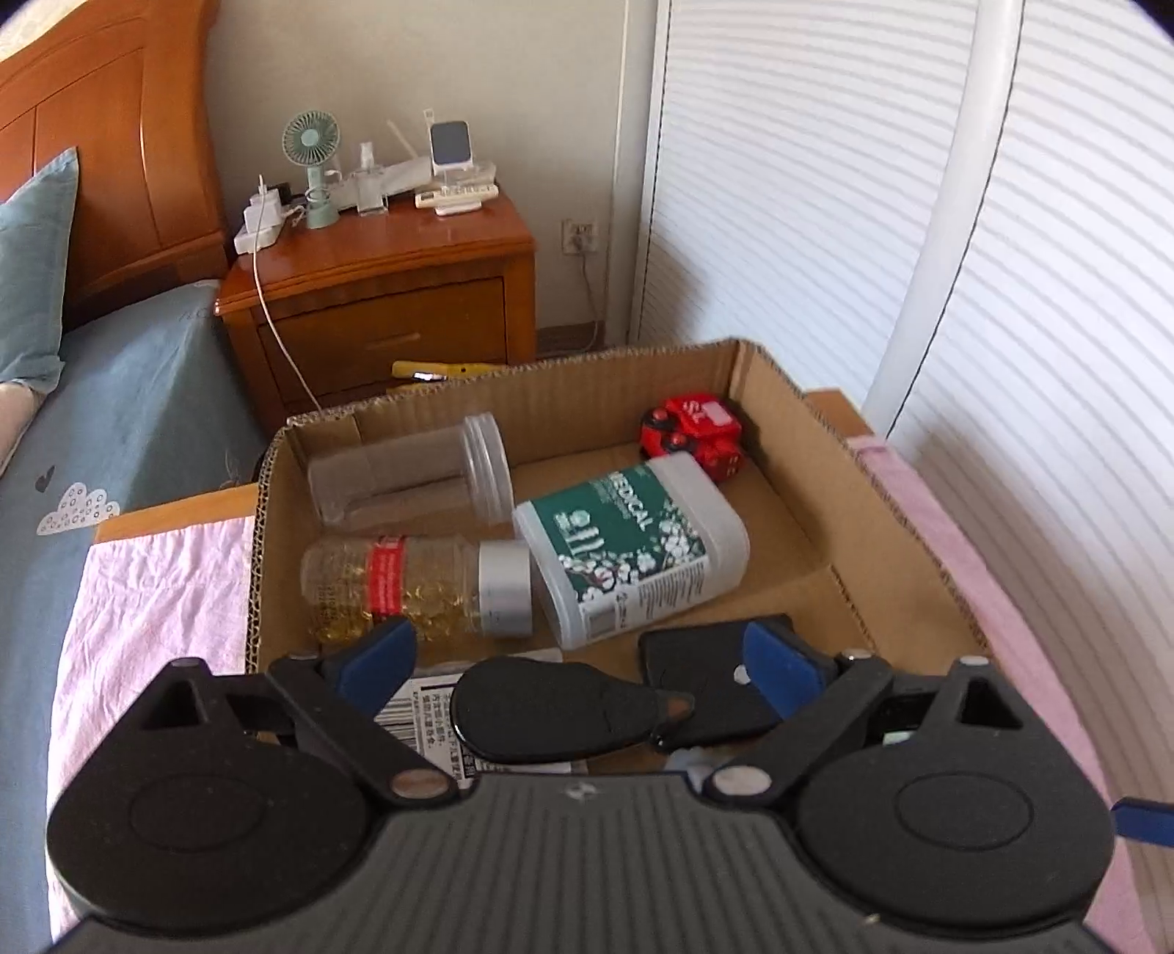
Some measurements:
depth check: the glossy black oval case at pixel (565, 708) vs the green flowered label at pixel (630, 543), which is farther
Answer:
For the glossy black oval case at pixel (565, 708) versus the green flowered label at pixel (630, 543), the deeper object is the green flowered label.
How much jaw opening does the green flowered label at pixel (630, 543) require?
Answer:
The green flowered label at pixel (630, 543) is approximately 5.4 centimetres in width.
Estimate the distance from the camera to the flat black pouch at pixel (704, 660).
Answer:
The range from the camera to the flat black pouch at pixel (704, 660) is 20.8 centimetres.
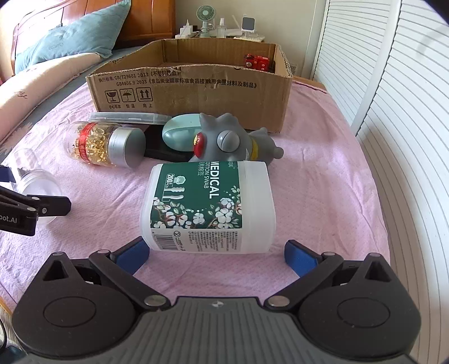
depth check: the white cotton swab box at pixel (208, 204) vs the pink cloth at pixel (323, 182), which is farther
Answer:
For the white cotton swab box at pixel (208, 204) versus the pink cloth at pixel (323, 182), the deeper object is the pink cloth.
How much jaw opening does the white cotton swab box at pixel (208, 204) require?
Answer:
The white cotton swab box at pixel (208, 204) is approximately 8.4 centimetres in width.
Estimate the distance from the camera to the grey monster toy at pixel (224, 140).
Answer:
The range from the camera to the grey monster toy at pixel (224, 140) is 15.8 centimetres.
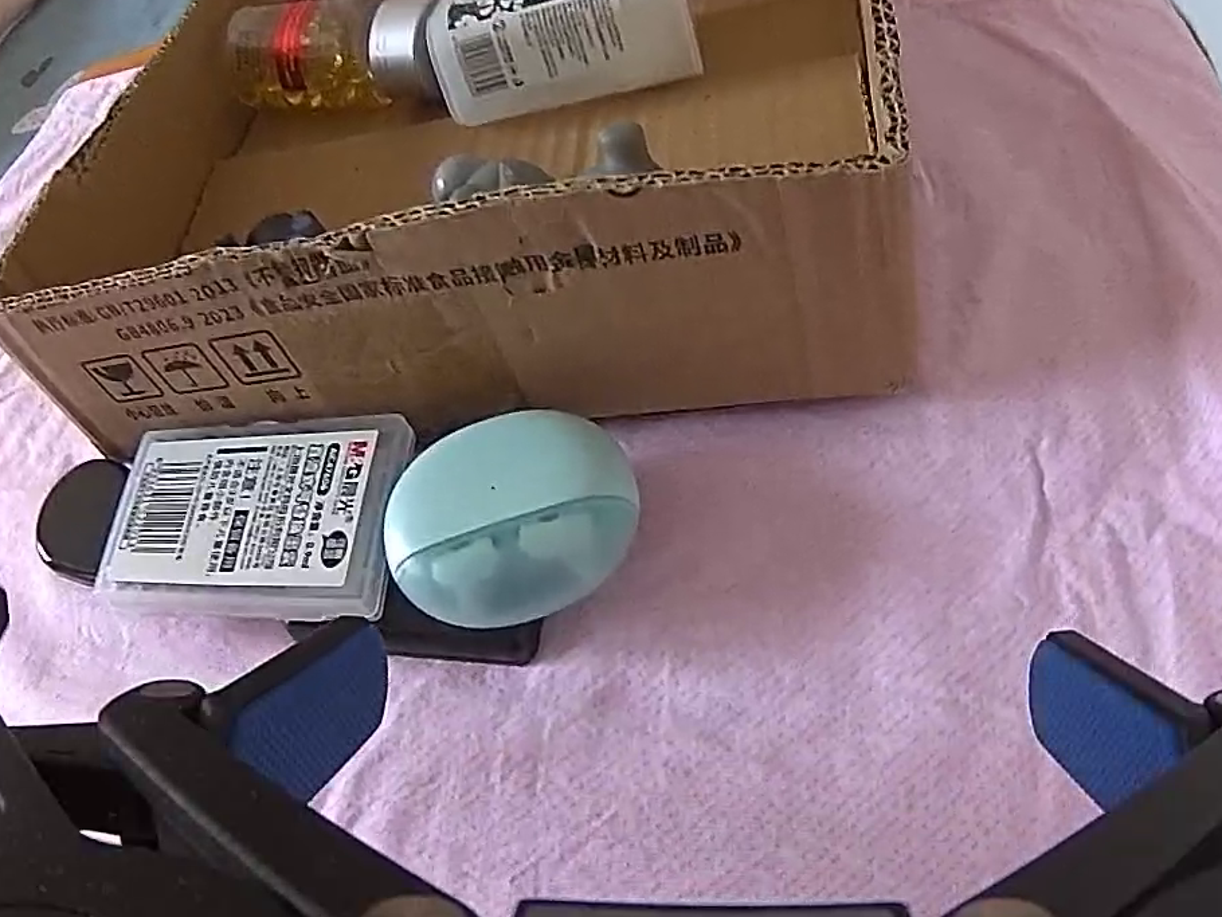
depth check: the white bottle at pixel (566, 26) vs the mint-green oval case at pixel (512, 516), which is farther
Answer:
For the white bottle at pixel (566, 26) versus the mint-green oval case at pixel (512, 516), the deeper object is the white bottle.
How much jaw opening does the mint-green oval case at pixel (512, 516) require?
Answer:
The mint-green oval case at pixel (512, 516) is approximately 6.0 centimetres in width.
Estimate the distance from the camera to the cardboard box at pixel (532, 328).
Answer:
The range from the camera to the cardboard box at pixel (532, 328) is 23.0 centimetres.
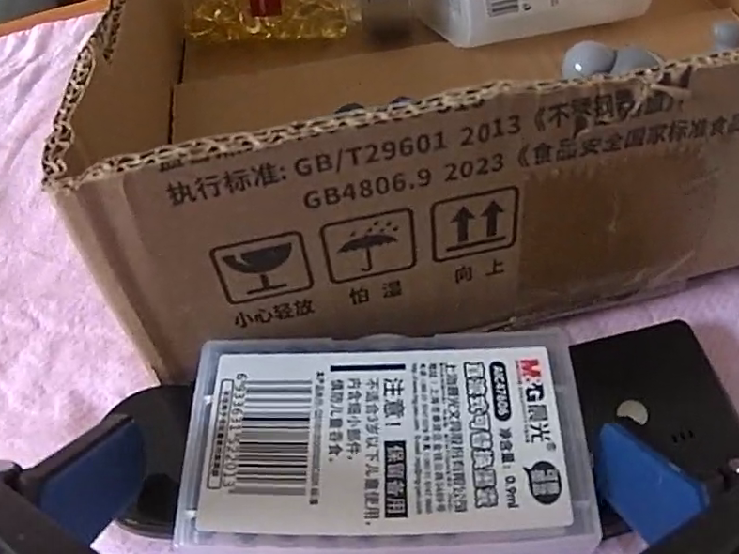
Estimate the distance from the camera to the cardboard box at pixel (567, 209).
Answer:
The range from the camera to the cardboard box at pixel (567, 209) is 15.9 centimetres.
